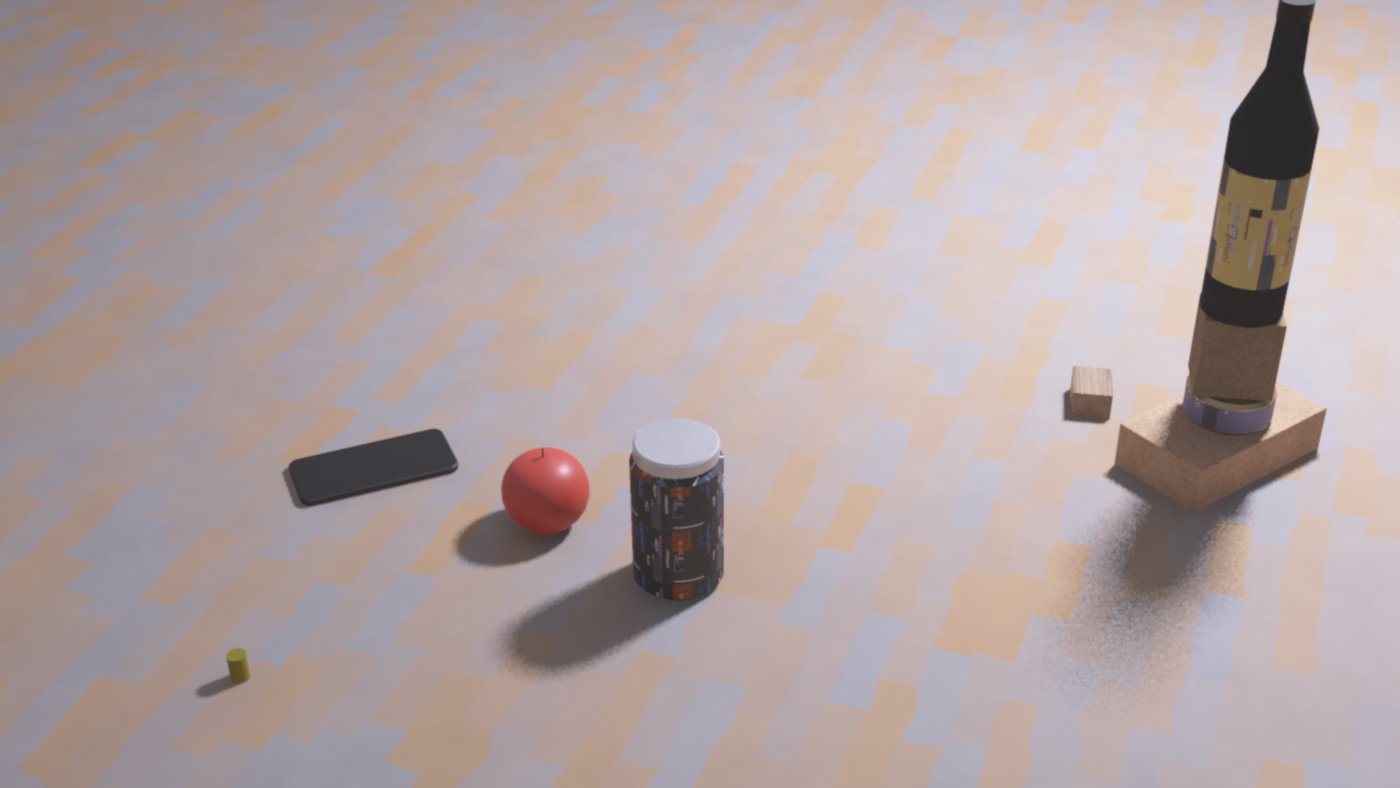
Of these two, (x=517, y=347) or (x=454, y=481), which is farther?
(x=517, y=347)

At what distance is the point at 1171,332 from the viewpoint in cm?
194.1

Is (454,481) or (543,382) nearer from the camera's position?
(454,481)

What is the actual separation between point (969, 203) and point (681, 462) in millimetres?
860

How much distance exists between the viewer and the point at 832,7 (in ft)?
9.149

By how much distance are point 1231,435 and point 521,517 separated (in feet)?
2.229

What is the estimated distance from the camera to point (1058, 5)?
9.148ft

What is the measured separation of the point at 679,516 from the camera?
4.930 feet

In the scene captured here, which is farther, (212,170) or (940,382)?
(212,170)

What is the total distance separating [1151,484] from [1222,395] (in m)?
0.108

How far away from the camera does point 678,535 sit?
151.3cm

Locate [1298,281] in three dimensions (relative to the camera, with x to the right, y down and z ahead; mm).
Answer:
(691, -130, 2035)

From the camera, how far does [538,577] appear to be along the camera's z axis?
1.589m

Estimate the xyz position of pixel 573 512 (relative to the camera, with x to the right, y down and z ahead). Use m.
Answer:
(-0.116, 0.108, 1.613)

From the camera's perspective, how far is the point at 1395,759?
138.9 centimetres

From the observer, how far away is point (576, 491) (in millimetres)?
1609

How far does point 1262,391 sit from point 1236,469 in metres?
0.078
